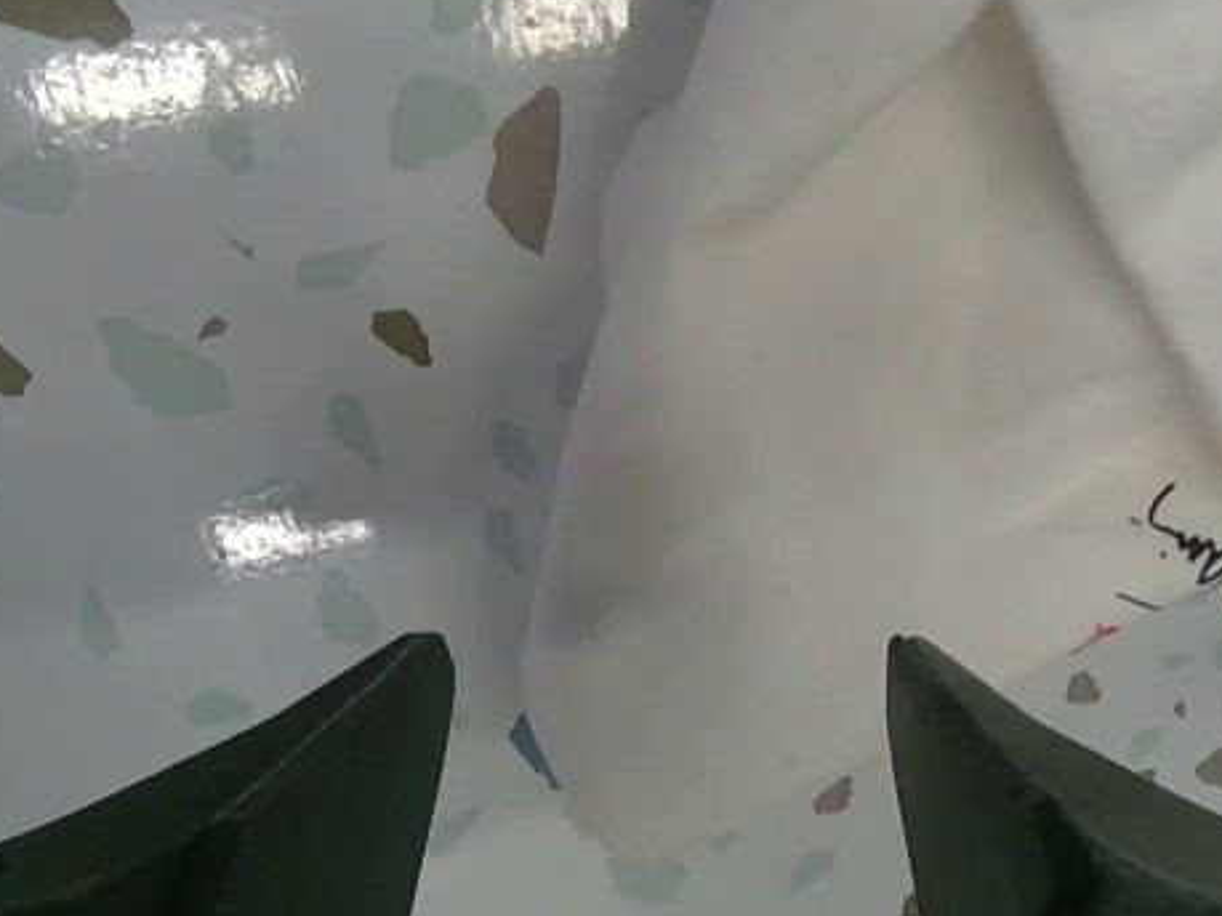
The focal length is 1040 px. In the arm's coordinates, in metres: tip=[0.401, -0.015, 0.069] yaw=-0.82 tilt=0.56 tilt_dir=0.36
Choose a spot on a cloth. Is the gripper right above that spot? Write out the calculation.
Cloth: at (1082, 232)
Where the gripper would land: (614, 533)
Offset right in the picture ≈ 0.090 m
Offset up in the picture ≈ 0.054 m
Picture right, in the arm's axes = (cos(yaw), sin(yaw)) = (cos(-0.82), sin(-0.82)) = (0.682, -0.731)
Picture up, in the arm's axes = (-sin(yaw), cos(yaw)) = (0.731, 0.682)
Move = offset right × picture right + offset up × picture up = 0.090 × (0.682, -0.731) + 0.054 × (0.731, 0.682) = (0.101, -0.029) m
Target = tip + move = (0.401, -0.015) + (0.101, -0.029) = (0.502, -0.044) m
Length of the move = √(0.101² + (-0.029)²) = 0.105 m
Lined up (within 0.02 m)? 0.105 ≥ 0.02, so no
